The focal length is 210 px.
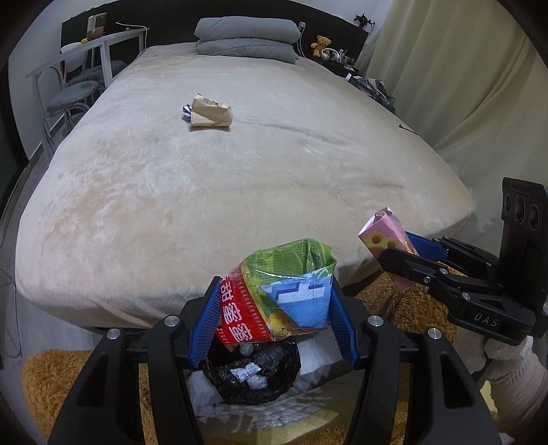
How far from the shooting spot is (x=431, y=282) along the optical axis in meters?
0.11

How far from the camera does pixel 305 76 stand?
903 mm

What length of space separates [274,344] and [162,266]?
1.646 ft

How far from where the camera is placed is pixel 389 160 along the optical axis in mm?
514

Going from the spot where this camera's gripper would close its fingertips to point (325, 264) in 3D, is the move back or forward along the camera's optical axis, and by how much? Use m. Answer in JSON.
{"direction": "back", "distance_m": 0.026}

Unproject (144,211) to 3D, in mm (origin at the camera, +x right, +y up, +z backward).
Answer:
(-178, 23, -247)

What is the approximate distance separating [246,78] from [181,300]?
78.5 centimetres

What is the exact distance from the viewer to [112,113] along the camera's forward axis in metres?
0.35

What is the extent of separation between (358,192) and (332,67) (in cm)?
181.2

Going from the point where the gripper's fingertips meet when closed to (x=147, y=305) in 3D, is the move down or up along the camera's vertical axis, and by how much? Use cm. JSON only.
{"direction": "down", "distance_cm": 5.6}

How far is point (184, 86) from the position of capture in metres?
0.51

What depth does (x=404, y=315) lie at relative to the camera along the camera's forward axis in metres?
0.31

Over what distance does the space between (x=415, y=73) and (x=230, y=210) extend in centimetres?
188.8

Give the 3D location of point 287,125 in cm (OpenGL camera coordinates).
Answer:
(2.7, 24.6, -46.0)

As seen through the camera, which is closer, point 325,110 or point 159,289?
point 159,289

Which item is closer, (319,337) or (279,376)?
(279,376)

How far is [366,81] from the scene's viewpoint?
4.555 ft

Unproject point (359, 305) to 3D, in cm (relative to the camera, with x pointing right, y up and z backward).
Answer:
(3.9, -3.5, -8.8)

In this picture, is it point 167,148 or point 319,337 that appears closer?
point 167,148

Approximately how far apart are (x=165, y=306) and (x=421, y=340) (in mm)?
254

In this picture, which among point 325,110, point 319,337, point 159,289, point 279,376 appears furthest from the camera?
point 319,337

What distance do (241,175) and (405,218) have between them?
353mm

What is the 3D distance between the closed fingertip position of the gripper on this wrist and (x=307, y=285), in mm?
38

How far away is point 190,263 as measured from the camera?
0.774 feet

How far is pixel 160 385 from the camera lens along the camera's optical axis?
0.137ft

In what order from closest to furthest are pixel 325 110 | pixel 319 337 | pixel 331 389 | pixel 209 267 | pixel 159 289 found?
pixel 159 289, pixel 209 267, pixel 331 389, pixel 325 110, pixel 319 337

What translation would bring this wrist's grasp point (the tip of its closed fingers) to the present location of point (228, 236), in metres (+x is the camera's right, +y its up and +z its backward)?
(-0.060, 0.025, -0.137)
